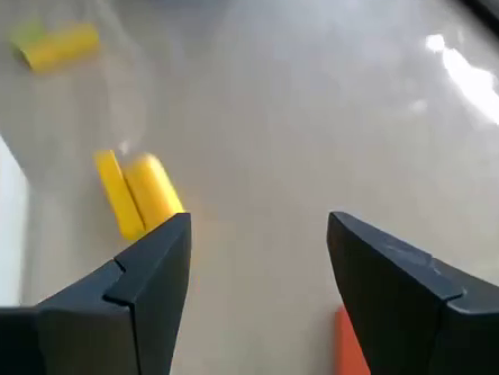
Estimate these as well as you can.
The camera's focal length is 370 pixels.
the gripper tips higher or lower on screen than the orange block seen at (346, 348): Higher.
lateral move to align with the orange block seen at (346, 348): Right: 5.6 cm.
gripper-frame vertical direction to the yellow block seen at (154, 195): Down.
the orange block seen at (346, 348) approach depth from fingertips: 6.8 cm.
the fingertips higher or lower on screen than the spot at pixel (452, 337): Higher.
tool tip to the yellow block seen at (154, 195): 16.0 cm.
